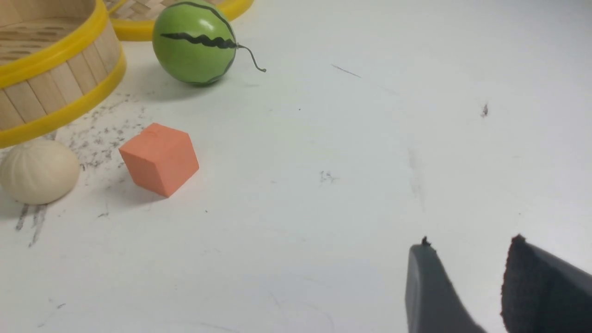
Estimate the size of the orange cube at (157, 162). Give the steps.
Physical size ≈ 5.4 cm
Endpoints: (133, 180), (190, 138)
Apparent size = √((190 - 133)² + (180 - 138)²) = 71 px
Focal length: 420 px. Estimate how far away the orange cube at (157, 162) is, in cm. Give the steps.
Distance from the camera = focal length · physical size / apparent size = 420 · 5.4 / 71 = 31.9 cm
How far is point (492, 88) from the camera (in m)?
0.375
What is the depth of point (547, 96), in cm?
36.1
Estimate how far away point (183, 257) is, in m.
0.271
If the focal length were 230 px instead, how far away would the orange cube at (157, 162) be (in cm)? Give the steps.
Distance from the camera = focal length · physical size / apparent size = 230 · 5.4 / 71 = 17.5 cm
